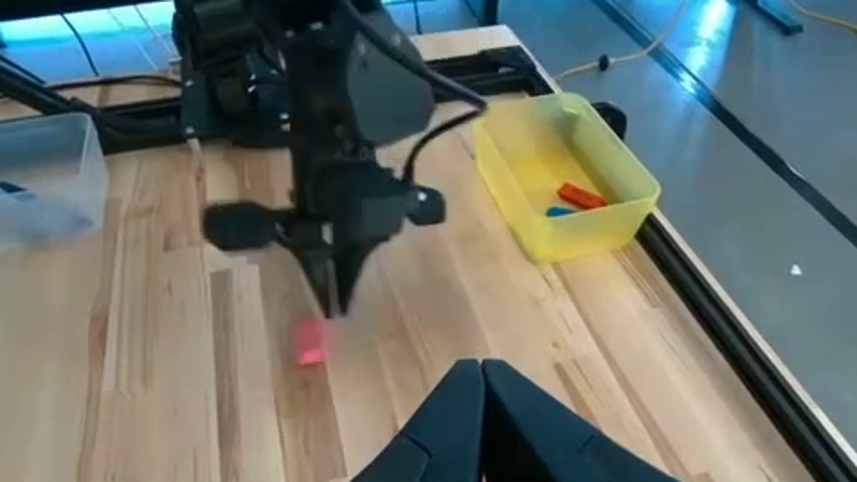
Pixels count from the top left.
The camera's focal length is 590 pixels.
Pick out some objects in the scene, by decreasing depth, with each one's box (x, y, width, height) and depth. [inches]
- yellow plastic bin: [475, 94, 186, 169], 26.2 in
- red block: [558, 183, 49, 27], 24.3 in
- red block: [293, 318, 33, 49], 19.7 in

